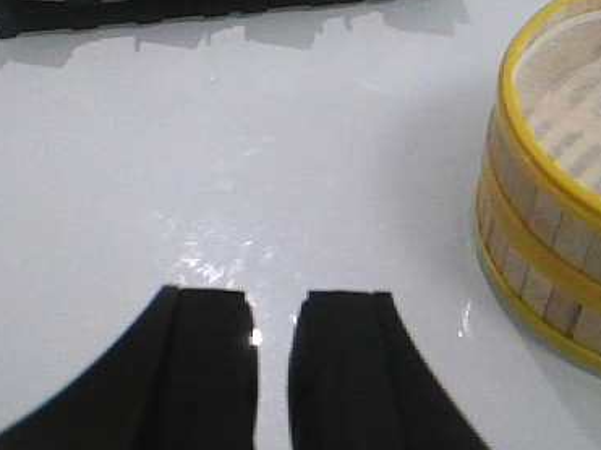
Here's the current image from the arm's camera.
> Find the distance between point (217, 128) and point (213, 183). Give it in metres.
0.056 m.
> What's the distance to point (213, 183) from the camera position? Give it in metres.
0.574 m.
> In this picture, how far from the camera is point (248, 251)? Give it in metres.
0.536 m.
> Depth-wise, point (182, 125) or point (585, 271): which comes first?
Point (585, 271).
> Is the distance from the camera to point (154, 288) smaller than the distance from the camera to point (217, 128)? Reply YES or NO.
YES.
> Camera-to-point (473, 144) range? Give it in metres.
0.582 m.
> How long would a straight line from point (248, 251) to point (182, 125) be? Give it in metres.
0.135 m.
